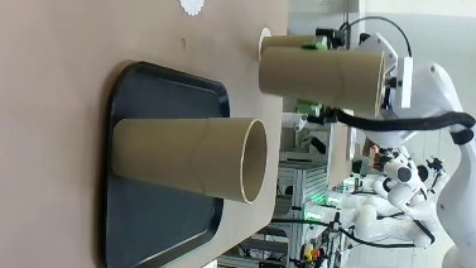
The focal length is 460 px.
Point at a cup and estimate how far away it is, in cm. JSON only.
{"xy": [215, 157], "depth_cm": 42.7}
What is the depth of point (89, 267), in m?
0.468
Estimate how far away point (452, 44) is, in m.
3.974
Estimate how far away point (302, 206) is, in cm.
252.6
